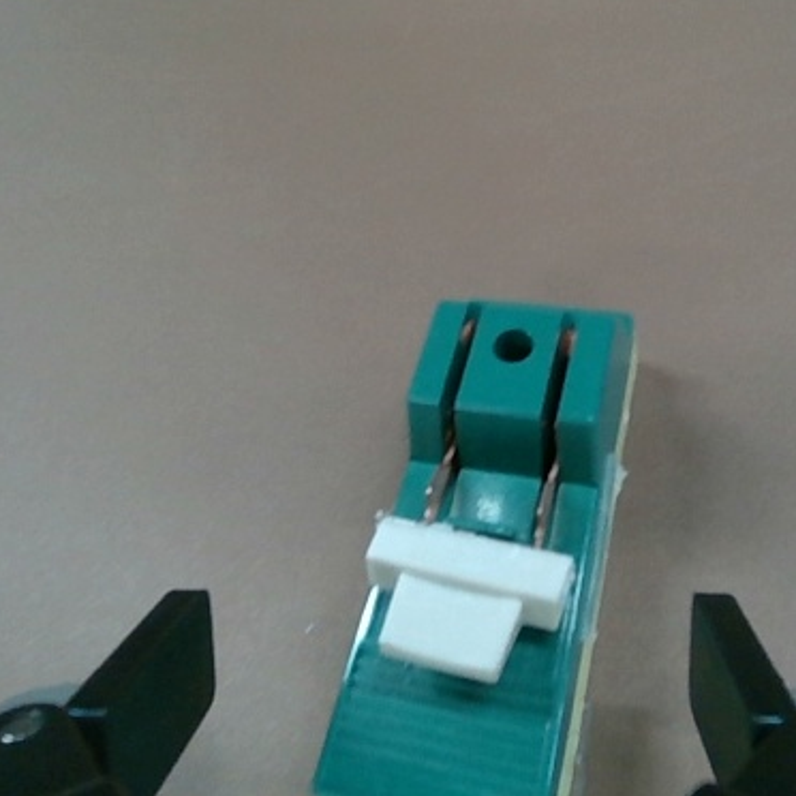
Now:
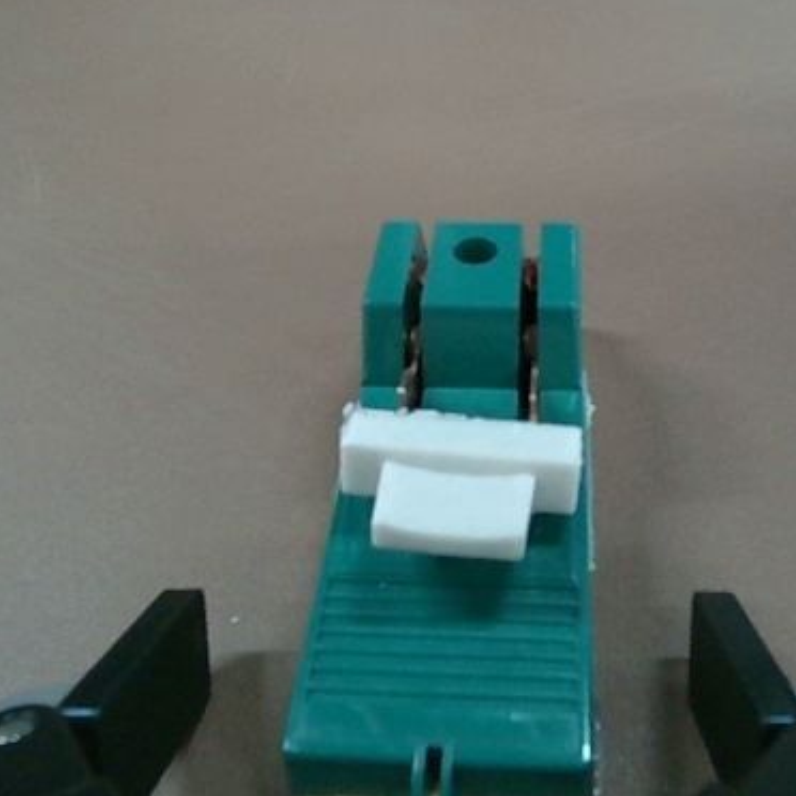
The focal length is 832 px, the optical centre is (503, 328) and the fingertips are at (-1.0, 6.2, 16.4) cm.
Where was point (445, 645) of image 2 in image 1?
[440, 724]
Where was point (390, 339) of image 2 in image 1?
[431, 426]
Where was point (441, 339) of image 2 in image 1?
[476, 430]
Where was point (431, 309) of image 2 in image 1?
[463, 411]
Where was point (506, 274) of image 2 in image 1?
[536, 378]
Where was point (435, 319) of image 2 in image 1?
[468, 419]
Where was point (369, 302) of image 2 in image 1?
[411, 397]
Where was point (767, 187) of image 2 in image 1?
out of view
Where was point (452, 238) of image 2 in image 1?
[495, 328]
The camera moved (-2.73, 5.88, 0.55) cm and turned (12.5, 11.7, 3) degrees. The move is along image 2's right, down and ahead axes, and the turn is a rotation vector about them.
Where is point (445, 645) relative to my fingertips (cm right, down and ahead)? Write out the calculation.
Same point in image 1: (440, 724)
Lens distortion: small
With the camera's turn undone = (440, 724) rotated by (-12.5, -11.7, -3) degrees = (271, 1008)
Parallax in y = 1008 - 645 = 363 px
Pixels from centre = 1008 - 328 = 680 px
Depth = (focal length * move down - pixels from centre * move ahead) / parallax = (832 * 5.88 - 680 * 0.55) / 363 = (4892.16 - 374) / 363 = 4518.16 / 363 = 12.4 cm
Right of the camera = (x - centre x) * depth / focal length = (445 - 503) * 12.4 / 832 = -0.9 cm
Down from the camera = (y - centre y) * depth / focal length = (645 - 328) * 12.4 / 832 = 4.7 cm
From the fingertips = (right, down, depth) - fingertips = (-0.9, 4.7, 12.4) - (-1.0, 6.2, 16.4) = (0.1, -1.5, -4.0) cm
Is that point where the fingertips would close? maybe
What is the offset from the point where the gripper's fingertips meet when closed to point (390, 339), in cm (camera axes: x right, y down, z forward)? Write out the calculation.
Same point in image 1: (431, 426)
Lens distortion: small
With the camera's turn undone = (431, 426) rotated by (-12.5, -11.7, -3) degrees = (256, 636)
Parallax in y = 636 - 339 = 297 px
Pixels from centre = 636 - 328 = 308 px
Depth = (focal length * move down - pixels from centre * move ahead) / parallax = (832 * 5.88 - 308 * 0.55) / 297 = (4892.16 - 169.4) / 297 = 4722.76 / 297 = 15.9 cm
Right of the camera = (x - centre x) * depth / focal length = (390 - 503) * 15.9 / 832 = -2.2 cm
Down from the camera = (y - centre y) * depth / focal length = (339 - 328) * 15.9 / 832 = 0.2 cm
From the fingertips = (right, down, depth) - fingertips = (-2.2, 0.2, 15.9) - (-1.0, 6.2, 16.4) = (-1.2, -6.0, -0.5) cm
Is that point where the fingertips would close? no
